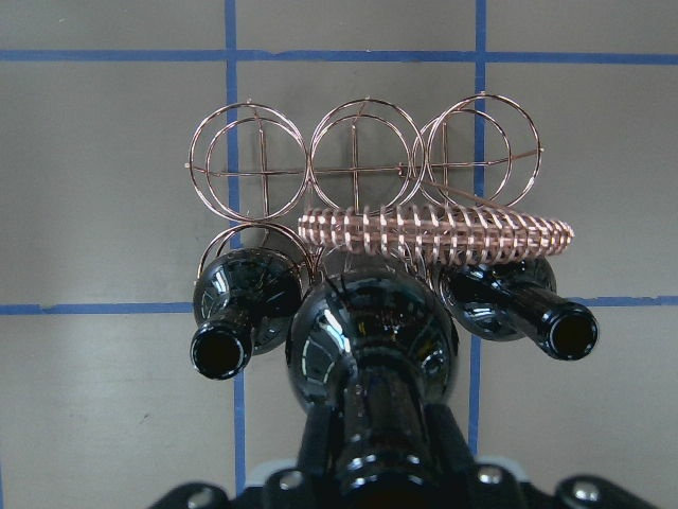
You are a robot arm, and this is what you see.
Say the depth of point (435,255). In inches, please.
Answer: 6.2 inches
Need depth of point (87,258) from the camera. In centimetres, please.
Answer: 47.2 centimetres
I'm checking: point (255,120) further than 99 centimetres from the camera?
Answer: no
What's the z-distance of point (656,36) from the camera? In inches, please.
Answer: 18.7 inches
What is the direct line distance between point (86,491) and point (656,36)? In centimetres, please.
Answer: 72.7 centimetres
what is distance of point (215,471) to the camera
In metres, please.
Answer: 0.499 metres
